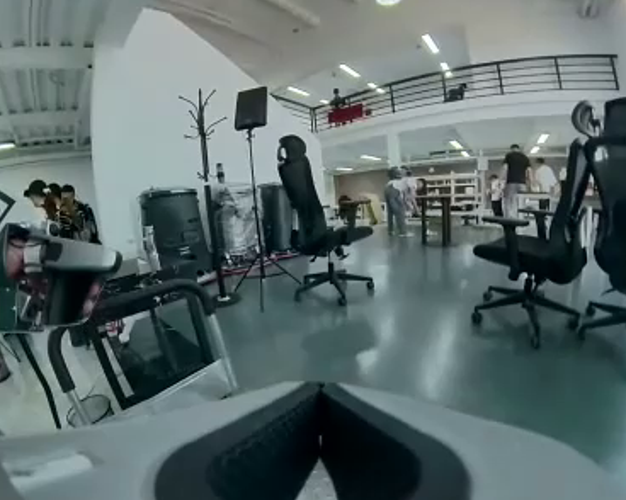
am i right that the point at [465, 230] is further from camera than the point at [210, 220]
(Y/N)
Y.
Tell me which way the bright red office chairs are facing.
The office chairs are black, not bright red.
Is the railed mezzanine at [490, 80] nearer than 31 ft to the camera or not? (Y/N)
Y.
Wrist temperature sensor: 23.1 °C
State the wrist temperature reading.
23.1 °C
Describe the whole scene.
A large, bright indoor space has a glossy grey-green floor, white walls and an upper level with a dark railing. Black office chairs, a coat rack, a tripod stand and several large dark bins stand on the floor. People are gathered on the left and around tables in the background, and the gripper's dark jaws are at the bottom edge.
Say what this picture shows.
It shows an open workshop-like room with black office chairs, a tripod stand, a coat rack and people in the background, seen from just behind a gripper.
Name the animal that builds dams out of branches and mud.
The beaver
